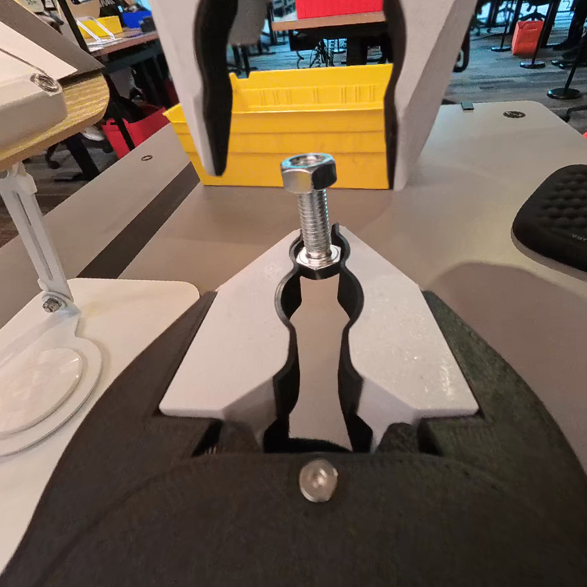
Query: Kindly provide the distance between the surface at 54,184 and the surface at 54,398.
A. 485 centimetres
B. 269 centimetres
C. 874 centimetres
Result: B
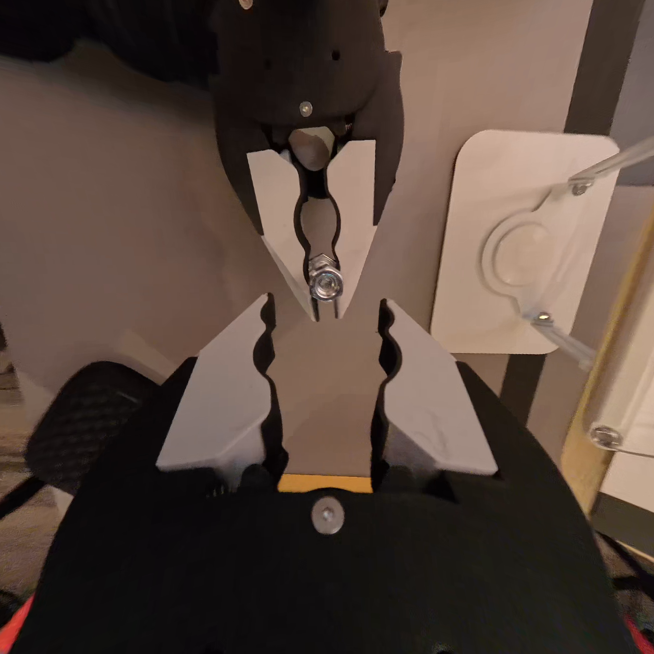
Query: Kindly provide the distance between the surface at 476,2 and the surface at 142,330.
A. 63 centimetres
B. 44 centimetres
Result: B
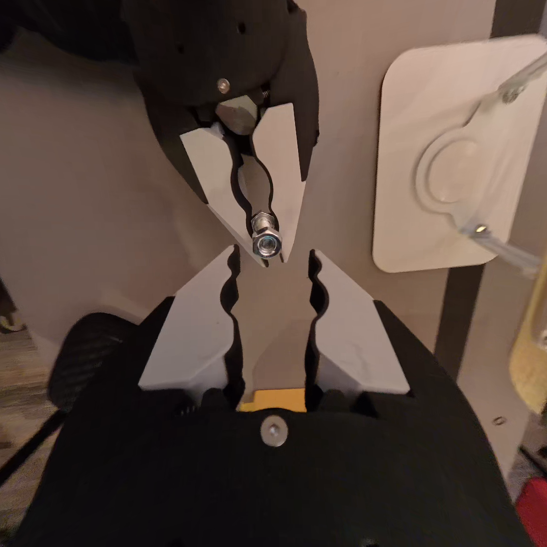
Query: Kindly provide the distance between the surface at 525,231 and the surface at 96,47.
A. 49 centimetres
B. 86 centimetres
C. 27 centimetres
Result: A
